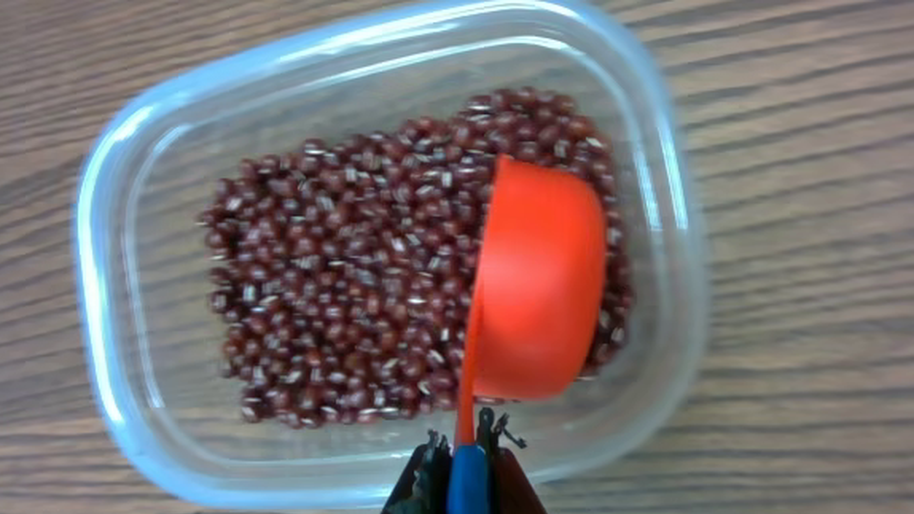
Of the bowl located at x=347, y=459 and the orange scoop located at x=507, y=371, which do my fingertips lie closer to? the orange scoop
